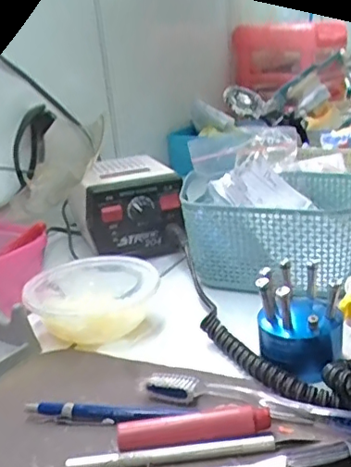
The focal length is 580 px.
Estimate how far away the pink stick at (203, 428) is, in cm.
33.1
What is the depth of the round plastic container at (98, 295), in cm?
48.0
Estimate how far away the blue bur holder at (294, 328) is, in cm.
39.4
